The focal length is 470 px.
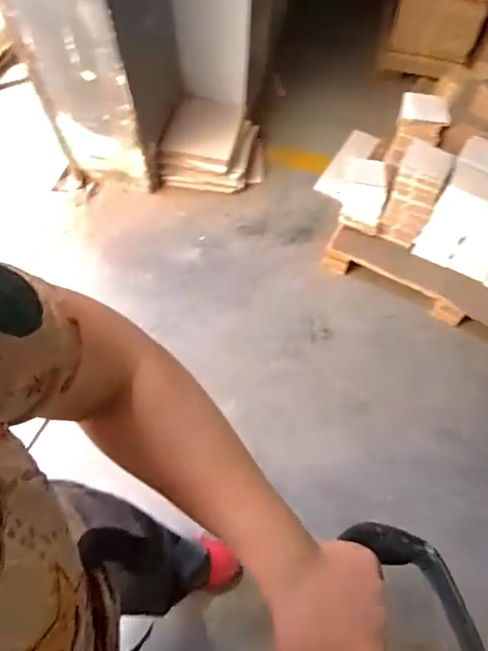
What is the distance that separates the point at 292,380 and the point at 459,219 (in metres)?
0.68

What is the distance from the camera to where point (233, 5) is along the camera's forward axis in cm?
125.4

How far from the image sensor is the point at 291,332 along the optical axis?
148.1cm

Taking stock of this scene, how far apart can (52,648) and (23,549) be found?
43 mm

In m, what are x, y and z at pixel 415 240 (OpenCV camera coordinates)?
(0.537, -0.269, 1.372)

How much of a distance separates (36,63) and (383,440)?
142.0 cm

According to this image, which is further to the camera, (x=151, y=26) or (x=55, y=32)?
(x=151, y=26)

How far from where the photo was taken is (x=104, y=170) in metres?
1.61

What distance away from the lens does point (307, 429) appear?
1.38m

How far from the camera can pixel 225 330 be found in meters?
1.50

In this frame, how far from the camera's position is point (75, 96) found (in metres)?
1.32

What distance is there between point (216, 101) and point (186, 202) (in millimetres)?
374

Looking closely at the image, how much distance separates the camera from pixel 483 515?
116.7 cm

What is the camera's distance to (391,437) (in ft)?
4.33

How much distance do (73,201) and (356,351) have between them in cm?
109.9

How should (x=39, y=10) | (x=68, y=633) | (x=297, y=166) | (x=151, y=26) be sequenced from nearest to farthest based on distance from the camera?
(x=68, y=633)
(x=39, y=10)
(x=151, y=26)
(x=297, y=166)

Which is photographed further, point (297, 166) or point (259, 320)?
point (297, 166)

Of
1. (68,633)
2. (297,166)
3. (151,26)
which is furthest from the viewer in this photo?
(297,166)

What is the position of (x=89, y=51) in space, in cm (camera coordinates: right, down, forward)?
(-39.8, -71.8, 117.7)

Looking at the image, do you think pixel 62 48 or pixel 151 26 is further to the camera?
pixel 151 26

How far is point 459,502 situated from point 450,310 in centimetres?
53.0

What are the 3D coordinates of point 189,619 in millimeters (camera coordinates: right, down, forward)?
(-103, 624, 1181)

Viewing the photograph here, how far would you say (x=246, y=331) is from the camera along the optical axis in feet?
4.91
